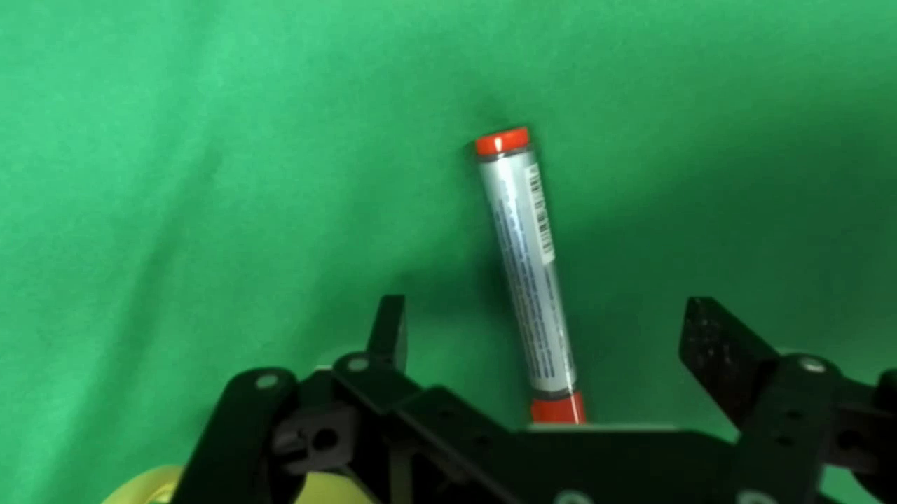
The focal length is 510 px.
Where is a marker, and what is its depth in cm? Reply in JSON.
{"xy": [529, 272], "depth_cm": 16.5}
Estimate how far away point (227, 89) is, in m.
0.157
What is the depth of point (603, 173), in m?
0.176
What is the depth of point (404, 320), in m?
0.143
